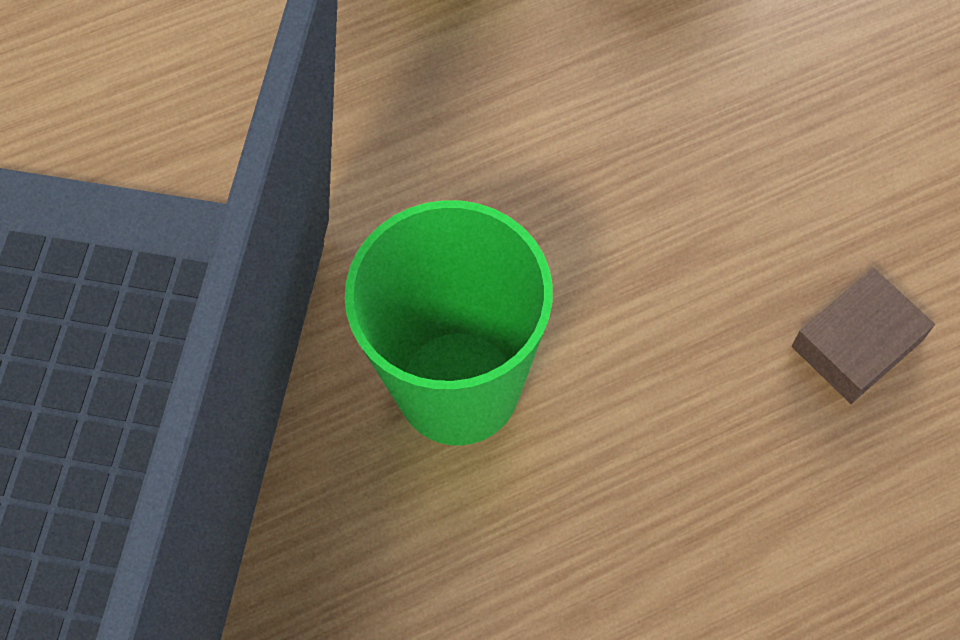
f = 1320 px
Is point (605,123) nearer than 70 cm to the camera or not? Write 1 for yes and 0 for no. 1
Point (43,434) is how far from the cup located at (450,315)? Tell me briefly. 16.7 cm or so.
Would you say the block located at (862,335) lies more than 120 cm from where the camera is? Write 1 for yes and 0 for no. 0
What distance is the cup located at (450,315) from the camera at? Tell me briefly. 53.1 cm, roughly.
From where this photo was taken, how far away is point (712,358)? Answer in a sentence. It's roughly 54.1 cm from the lens.
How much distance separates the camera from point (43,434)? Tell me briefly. 52.1 cm from the camera.
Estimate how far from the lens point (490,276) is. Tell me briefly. Maybe 49.9 cm.
